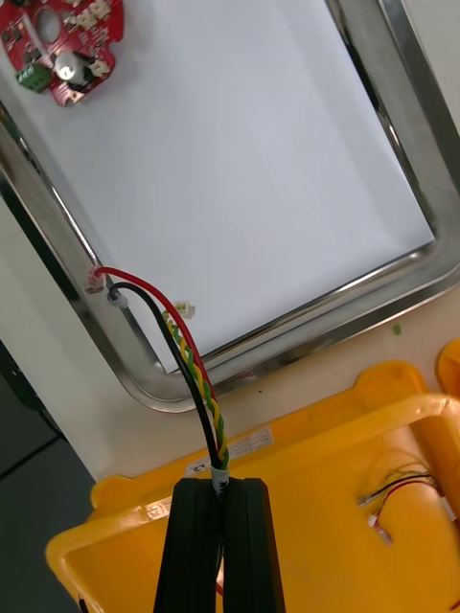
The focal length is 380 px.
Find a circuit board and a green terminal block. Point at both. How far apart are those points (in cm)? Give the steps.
Circuit board: at (85, 33), depth ≈ 22.9 cm
Green terminal block: at (35, 78), depth ≈ 23.8 cm
Difference across the image ≈ 4.1 cm
Depth difference = 23.8 − 22.9 = 0.9 cm
Total distance = √(difference across the image² + depth difference²) = √(4.1² + 0.9²) = 4.2 cm
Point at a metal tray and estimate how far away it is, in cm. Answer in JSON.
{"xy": [383, 45], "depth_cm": 21.3}
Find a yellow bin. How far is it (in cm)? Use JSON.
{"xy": [315, 471], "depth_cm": 30.5}
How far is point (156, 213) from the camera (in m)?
0.264
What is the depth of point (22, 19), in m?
0.238
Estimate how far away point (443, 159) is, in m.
0.213
